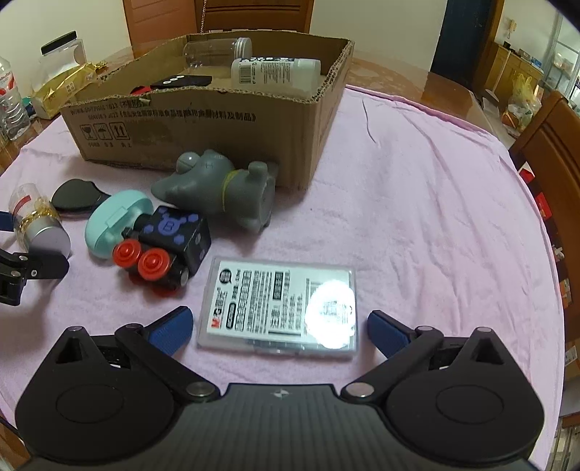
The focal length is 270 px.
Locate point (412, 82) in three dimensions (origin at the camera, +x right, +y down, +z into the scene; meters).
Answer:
(0.231, -0.292, 0.366)

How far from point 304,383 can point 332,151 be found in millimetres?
191

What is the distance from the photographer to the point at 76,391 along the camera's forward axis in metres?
0.044

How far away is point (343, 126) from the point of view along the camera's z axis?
0.255 m

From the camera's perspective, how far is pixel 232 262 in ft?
0.517

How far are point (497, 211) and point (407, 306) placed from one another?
0.507 feet

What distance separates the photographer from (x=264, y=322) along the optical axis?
5.43 inches

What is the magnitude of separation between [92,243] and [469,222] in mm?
290

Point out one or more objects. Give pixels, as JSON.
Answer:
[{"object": "flat clear plastic case", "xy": [279, 308]}]

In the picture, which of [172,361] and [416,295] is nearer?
[172,361]

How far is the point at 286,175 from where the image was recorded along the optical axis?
181 millimetres

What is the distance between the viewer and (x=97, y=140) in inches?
7.73

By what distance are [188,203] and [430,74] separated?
56.7cm

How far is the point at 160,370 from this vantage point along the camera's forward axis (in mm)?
63

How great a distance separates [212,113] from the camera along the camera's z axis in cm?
15.2

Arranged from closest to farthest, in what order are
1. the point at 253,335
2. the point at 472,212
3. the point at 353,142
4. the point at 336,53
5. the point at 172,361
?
1. the point at 172,361
2. the point at 253,335
3. the point at 472,212
4. the point at 353,142
5. the point at 336,53

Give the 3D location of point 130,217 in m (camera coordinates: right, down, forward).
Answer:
(-0.102, -0.022, 0.163)

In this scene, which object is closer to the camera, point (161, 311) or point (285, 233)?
point (161, 311)
